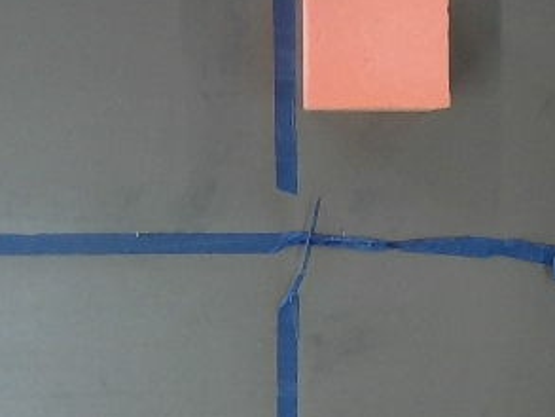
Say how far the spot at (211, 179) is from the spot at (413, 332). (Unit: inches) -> Looks like 4.7 in.
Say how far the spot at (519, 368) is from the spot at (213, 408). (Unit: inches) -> Looks like 5.9 in.
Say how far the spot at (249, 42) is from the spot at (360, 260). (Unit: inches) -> Looks like 4.4 in.
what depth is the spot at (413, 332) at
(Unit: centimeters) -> About 41.7 cm from the camera.
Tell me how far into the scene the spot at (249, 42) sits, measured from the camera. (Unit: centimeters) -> 40.5 cm, roughly.
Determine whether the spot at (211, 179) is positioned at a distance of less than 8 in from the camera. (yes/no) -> no
